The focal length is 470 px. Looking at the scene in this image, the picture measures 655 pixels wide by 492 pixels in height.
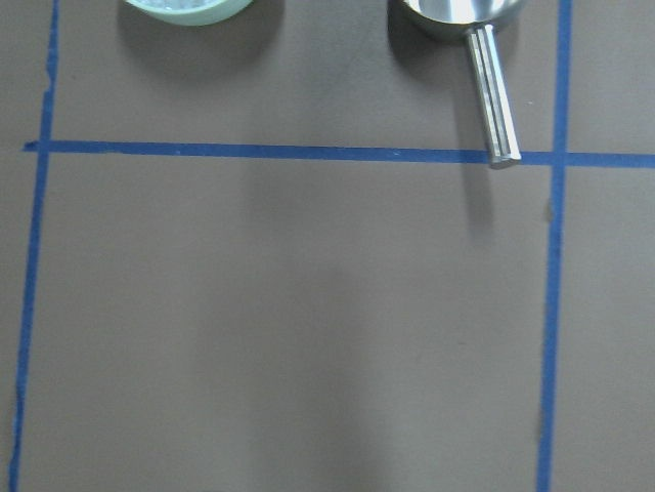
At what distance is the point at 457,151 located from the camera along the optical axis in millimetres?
355

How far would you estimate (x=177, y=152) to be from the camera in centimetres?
37.4

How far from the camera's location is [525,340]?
1.131ft

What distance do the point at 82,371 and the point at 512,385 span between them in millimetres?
329

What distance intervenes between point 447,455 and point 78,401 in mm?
287

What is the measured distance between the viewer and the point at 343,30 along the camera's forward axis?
367 millimetres

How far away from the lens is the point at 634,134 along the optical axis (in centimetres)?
34.6

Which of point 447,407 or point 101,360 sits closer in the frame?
point 447,407

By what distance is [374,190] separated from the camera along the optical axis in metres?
0.36

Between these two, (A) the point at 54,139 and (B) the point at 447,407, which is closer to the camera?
(B) the point at 447,407

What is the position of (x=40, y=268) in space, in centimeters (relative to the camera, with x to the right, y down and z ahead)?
(-23.2, 1.9, 38.0)

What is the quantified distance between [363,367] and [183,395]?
5.52 inches

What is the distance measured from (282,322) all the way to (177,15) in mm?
234

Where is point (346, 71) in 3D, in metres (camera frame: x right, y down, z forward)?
(0.014, -0.134, 0.365)

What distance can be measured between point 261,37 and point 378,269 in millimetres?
203

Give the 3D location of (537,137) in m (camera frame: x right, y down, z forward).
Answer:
(0.155, -0.079, 0.351)

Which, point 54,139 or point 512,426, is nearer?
point 512,426

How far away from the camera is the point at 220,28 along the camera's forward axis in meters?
0.38

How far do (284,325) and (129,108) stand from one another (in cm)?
21.3

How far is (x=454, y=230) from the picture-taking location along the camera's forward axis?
0.35m

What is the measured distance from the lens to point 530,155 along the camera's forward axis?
1.151ft
